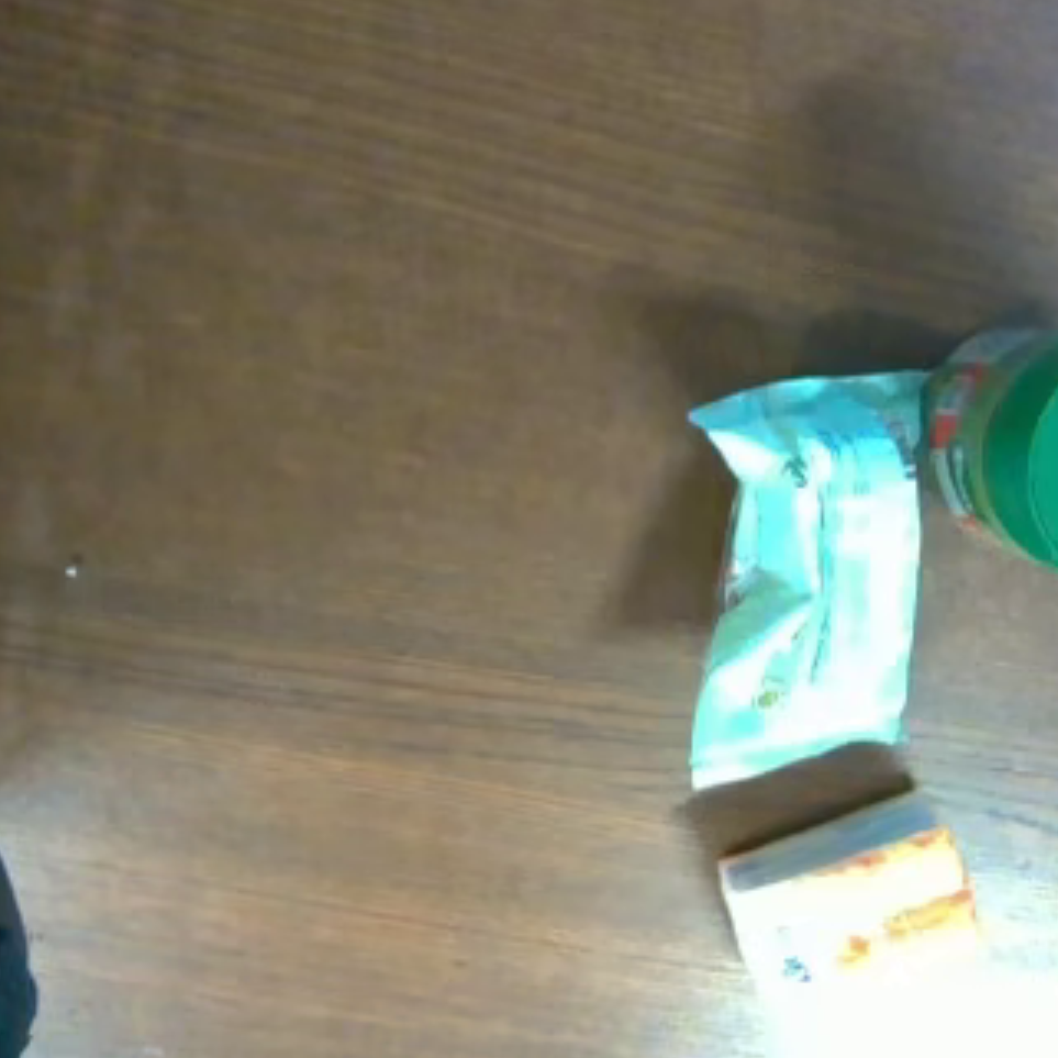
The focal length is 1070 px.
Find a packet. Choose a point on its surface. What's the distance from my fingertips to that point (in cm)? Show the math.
Where the fingertips would meet: pixel (547, 902), depth ≈ 9.5 cm
Packet: pixel (812, 436), depth ≈ 29.7 cm
Ahead = object depth − fingertip depth = 29.7 − 9.5 = 20.2 cm
Right of the fingertips ≈ 7.1 cm
Down from the fingertips ≈ -5.8 cm
Straight-line distance = √(ahead² + right² + down²) = √(20.2² + 7.1² + (-5.8)²) = 22.2 cm
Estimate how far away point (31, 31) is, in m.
0.314
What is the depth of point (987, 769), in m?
0.368
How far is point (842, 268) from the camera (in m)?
0.337
